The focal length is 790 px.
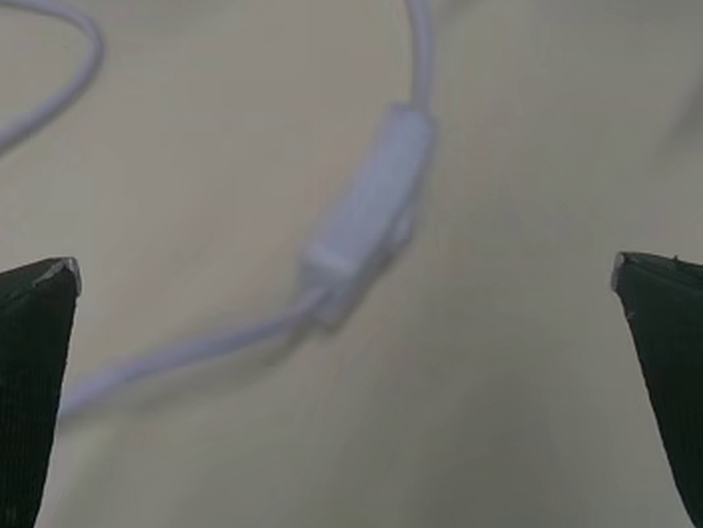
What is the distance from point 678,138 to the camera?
223 mm

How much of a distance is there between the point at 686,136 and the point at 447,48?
0.240ft

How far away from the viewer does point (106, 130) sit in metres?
0.237

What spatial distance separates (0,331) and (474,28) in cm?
20.4

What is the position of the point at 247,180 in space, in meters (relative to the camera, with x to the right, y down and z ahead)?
(-0.030, -0.024, 0.222)

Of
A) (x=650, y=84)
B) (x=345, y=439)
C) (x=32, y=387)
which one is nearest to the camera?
(x=32, y=387)

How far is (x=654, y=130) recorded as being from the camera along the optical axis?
224 millimetres

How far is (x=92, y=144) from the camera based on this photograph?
0.235 meters

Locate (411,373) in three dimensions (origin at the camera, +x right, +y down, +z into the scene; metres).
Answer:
(0.014, 0.026, 0.189)

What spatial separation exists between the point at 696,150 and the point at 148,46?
170mm

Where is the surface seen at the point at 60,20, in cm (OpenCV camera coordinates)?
(-10.3, -8.6, 26.5)

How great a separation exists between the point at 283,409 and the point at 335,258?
4.0 cm

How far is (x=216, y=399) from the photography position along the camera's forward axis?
0.628 ft

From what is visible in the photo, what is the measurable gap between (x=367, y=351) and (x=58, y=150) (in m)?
0.117

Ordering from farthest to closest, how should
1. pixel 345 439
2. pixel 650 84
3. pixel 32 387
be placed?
1. pixel 650 84
2. pixel 345 439
3. pixel 32 387

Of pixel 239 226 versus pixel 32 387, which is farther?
pixel 239 226

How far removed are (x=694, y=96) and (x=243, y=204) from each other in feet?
0.434

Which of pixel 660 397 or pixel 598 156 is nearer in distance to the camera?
pixel 660 397

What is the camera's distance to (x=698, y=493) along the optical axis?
88 millimetres

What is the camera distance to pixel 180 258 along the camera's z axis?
0.696ft

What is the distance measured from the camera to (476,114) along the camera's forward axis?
0.752 ft

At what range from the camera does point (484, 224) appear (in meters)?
0.210
